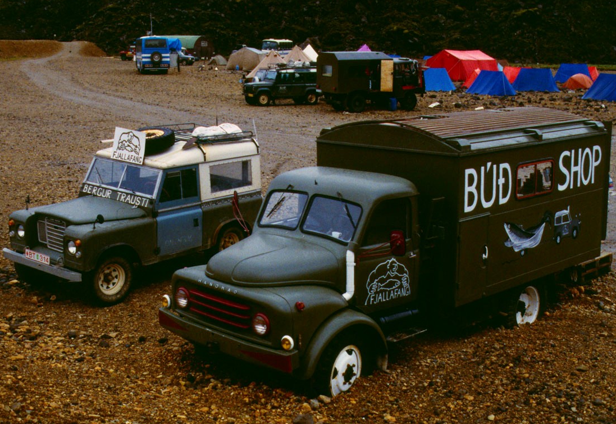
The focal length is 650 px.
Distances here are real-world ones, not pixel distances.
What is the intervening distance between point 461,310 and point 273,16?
6882 cm

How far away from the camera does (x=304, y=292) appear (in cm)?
616

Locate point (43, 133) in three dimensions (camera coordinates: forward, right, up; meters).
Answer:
(23.14, -9.38, 2.79)

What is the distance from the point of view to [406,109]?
3079cm

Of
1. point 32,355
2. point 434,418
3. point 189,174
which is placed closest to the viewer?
point 434,418

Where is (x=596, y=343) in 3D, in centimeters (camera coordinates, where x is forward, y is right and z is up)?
(776, 342, -156)

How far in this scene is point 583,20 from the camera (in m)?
65.3

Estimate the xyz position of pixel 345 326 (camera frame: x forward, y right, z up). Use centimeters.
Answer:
(615, 35, -108)

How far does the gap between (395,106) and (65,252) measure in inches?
936

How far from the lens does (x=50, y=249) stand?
8997mm

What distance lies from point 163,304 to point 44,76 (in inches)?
1553

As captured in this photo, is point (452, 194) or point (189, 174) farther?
point (189, 174)

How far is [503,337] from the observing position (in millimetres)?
7876

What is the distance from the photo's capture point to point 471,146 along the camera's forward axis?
7179 millimetres

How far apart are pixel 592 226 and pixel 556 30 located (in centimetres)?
6195

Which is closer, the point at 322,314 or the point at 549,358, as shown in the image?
the point at 322,314

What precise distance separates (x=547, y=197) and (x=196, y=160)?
4916mm

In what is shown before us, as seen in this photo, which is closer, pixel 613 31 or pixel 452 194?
pixel 452 194

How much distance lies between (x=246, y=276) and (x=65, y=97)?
29195 millimetres

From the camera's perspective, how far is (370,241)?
6741 mm

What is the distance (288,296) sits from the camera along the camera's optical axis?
6.03m

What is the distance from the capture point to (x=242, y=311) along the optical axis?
6.20m

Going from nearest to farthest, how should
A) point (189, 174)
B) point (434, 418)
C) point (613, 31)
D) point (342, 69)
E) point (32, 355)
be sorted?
point (434, 418) < point (32, 355) < point (189, 174) < point (342, 69) < point (613, 31)
